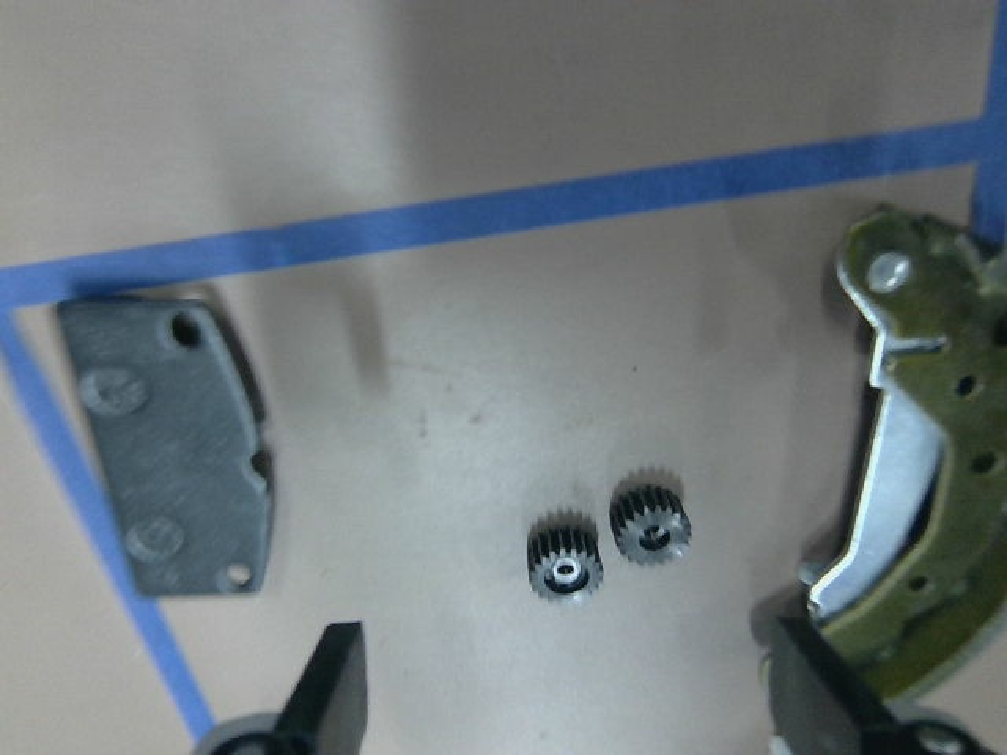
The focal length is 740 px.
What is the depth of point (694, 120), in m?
0.16
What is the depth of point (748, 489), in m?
0.21
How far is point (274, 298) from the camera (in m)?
0.17
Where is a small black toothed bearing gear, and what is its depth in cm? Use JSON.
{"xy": [652, 527], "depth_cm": 20.9}
